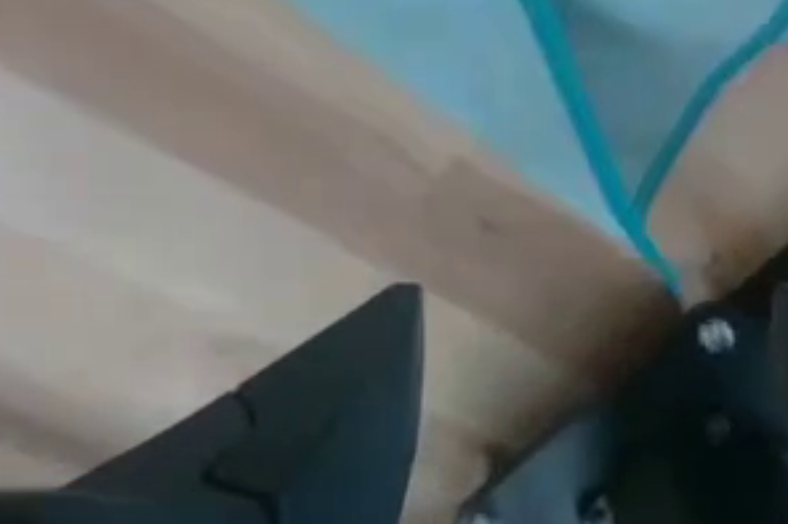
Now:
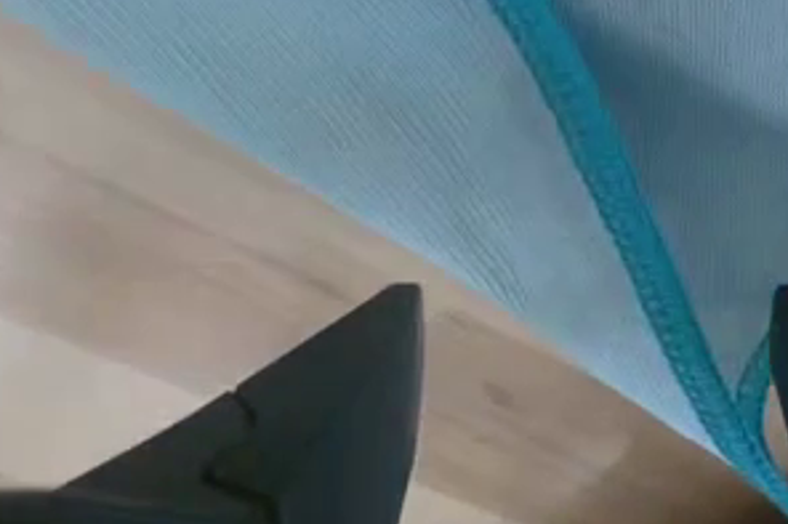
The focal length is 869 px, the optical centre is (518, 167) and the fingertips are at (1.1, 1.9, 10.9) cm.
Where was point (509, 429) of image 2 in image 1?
[494, 251]
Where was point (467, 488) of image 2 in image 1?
[460, 297]
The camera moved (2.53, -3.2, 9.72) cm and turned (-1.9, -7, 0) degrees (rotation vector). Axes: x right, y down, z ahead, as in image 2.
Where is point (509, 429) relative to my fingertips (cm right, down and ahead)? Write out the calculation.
Same point in image 1: (494, 251)
Lens distortion: small
With the camera's turn undone = (494, 251) rotated by (1.9, 7, 0) degrees = (600, 222)
Disparity in y = 222 - 429 = -207 px
Pixels from centre = 222 - 167 = 55 px
Depth = (focal length · move down - pixels from centre · move ahead) / disparity = (869 · (-3.2) - 55 · 9.72) / (-207) = (-2780.8 - 534.6) / (-207) = -3315.4 / (-207) = 16.0 cm
Right of the camera = (x - centre x) · depth / focal length = (509 - 518) · 16.0 / 869 = -0.2 cm
Down from the camera = (y - centre y) · depth / focal length = (429 - 167) · 16.0 / 869 = 4.8 cm
From the fingertips = (right, down, depth) - fingertips = (-0.2, 4.8, 16.0) - (1.1, 1.9, 10.9) = (-1.3, 2.9, 5.1) cm
Between the fingers? no
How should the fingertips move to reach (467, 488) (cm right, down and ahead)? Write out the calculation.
Same point in image 1: (460, 297)
Lens distortion: small
With the camera's turn undone = (460, 297) rotated by (1.9, 7, 0) degrees = (566, 268)
Disparity in y = 268 - 488 = -220 px
Pixels from centre = 268 - 167 = 101 px
Depth = (focal length · move down - pixels from centre · move ahead) / disparity = (869 · (-3.2) - 101 · 9.72) / (-220) = (-2780.8 - 981.72) / (-220) = -3762.52 / (-220) = 17.1 cm
Right of the camera = (x - centre x) · depth / focal length = (467 - 518) · 17.1 / 869 = -1.0 cm
Down from the camera = (y - centre y) · depth / focal length = (488 - 167) · 17.1 / 869 = 6.3 cm
From the fingertips = (right, down, depth) - fingertips = (-1.0, 6.3, 17.1) - (1.1, 1.9, 10.9) = (-2.1, 4.4, 6.2) cm
Between the fingers? no
